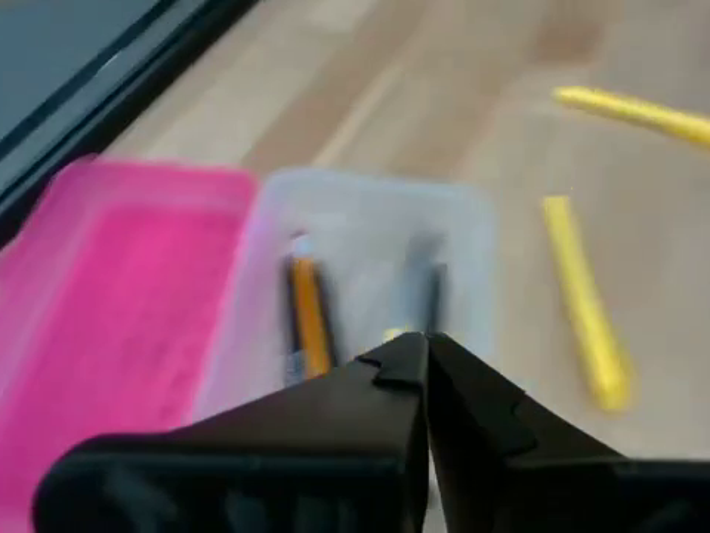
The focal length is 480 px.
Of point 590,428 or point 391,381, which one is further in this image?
point 590,428

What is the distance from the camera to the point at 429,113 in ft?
1.188

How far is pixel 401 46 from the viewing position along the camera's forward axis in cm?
40.2

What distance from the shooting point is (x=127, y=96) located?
1.204 ft

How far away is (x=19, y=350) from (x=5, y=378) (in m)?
0.017

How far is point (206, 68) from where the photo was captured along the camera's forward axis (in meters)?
0.400

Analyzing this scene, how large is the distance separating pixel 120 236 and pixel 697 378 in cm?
35.6

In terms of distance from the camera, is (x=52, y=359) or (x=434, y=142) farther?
(x=434, y=142)

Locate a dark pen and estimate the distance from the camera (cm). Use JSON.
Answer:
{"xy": [431, 296], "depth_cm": 28.6}

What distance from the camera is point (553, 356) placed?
0.870ft

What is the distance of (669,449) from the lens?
0.781ft

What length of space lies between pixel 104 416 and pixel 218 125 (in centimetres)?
22.0

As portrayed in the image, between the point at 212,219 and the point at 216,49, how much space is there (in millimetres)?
180

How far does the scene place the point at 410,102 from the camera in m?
0.369

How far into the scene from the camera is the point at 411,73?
1.266ft

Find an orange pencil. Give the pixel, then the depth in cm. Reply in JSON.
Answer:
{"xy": [309, 314], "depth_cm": 27.5}

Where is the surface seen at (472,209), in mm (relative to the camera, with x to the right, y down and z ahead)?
(69, -33, 281)

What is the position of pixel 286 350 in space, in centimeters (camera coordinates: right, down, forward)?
(-3.9, 4.7, 27.1)

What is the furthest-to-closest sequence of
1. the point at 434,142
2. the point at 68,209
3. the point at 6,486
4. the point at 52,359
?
the point at 434,142, the point at 68,209, the point at 52,359, the point at 6,486
